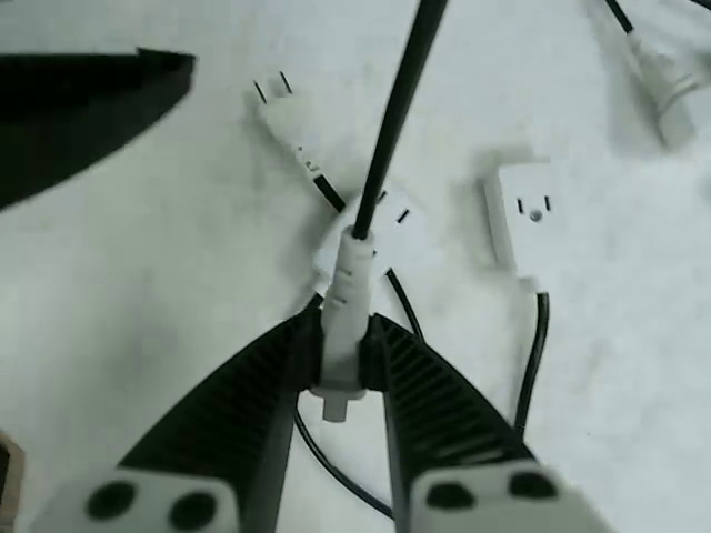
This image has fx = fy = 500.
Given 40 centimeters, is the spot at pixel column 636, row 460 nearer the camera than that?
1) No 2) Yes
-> 2
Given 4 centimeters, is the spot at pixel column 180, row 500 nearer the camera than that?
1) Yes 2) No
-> 2
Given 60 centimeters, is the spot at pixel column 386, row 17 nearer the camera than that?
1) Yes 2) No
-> 1
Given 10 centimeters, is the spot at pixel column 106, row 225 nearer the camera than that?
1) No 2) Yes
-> 1
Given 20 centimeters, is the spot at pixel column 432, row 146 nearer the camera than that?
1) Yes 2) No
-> 2
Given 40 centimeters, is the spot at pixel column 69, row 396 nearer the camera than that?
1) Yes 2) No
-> 1
